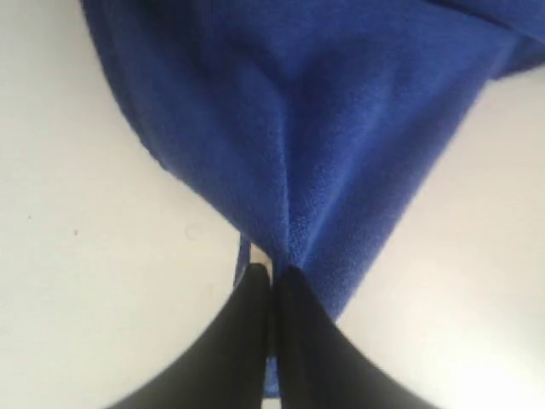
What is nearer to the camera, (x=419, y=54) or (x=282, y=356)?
(x=282, y=356)

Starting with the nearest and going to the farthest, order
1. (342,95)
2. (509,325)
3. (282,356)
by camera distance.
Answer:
(282,356), (342,95), (509,325)

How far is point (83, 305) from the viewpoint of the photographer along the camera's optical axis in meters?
0.195

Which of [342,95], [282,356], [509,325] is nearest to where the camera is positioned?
[282,356]

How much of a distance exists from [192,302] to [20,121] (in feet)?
0.344

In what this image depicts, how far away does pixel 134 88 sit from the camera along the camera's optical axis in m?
0.163

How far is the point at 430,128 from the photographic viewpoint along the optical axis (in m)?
0.168

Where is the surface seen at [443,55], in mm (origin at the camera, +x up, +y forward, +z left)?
(49, 159, -65)

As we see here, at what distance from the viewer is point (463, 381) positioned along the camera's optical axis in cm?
21.1

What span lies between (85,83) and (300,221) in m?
0.099

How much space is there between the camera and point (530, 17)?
0.152 meters

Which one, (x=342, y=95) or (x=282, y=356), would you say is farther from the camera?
(x=342, y=95)

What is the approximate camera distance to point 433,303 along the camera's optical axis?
0.644 ft

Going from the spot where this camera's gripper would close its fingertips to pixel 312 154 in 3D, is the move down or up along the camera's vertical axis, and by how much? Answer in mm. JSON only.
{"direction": "up", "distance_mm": 44}

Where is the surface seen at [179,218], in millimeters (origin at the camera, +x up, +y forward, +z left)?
(-14, 182, 40)

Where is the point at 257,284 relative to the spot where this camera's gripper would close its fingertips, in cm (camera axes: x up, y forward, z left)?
(0.8, -1.8, 0.3)

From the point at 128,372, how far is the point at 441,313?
0.503 ft

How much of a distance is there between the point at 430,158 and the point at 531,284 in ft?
0.267

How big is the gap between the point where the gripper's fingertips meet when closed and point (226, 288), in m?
0.077

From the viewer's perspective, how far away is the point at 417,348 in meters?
0.205

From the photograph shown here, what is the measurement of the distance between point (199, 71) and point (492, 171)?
126 millimetres

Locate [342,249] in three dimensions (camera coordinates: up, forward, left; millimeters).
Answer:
(-26, 177, -30)

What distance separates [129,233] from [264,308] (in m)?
0.110

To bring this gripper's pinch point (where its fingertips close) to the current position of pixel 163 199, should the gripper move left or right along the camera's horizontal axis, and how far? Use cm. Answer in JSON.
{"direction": "left", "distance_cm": 4.5}

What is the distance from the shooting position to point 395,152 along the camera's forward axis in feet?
0.559

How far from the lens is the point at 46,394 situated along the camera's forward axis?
210 millimetres
